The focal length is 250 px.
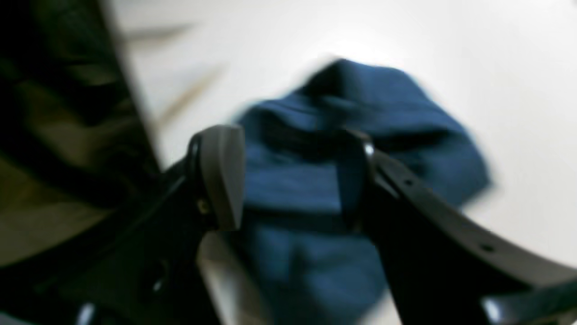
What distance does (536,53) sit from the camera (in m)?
0.278

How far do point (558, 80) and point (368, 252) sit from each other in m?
0.292

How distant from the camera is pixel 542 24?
294mm

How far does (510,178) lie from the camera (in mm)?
229

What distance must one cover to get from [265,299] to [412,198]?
0.534ft

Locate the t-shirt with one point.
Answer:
[383, 112]

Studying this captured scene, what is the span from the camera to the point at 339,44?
0.925 ft

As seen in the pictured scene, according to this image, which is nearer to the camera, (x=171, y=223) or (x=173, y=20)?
(x=171, y=223)

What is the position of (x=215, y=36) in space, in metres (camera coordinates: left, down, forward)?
(0.085, -0.145, 0.284)

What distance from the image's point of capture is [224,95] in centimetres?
26.0

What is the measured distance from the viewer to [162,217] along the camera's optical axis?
2.68 inches

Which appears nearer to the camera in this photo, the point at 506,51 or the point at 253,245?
the point at 253,245

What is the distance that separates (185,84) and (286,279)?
217 millimetres

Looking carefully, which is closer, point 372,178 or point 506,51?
point 372,178

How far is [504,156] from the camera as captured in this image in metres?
0.237

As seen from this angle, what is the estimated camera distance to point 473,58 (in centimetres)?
27.5

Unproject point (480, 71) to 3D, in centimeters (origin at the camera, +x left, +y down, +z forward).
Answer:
(-21.1, -10.1, 26.9)

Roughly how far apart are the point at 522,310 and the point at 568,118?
1.102 feet
